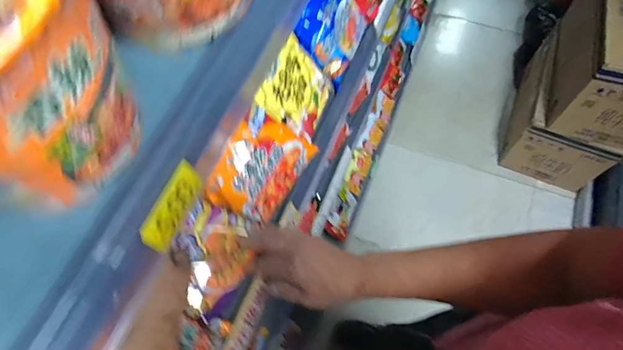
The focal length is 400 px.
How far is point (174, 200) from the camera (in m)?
0.242
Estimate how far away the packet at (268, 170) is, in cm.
55.6
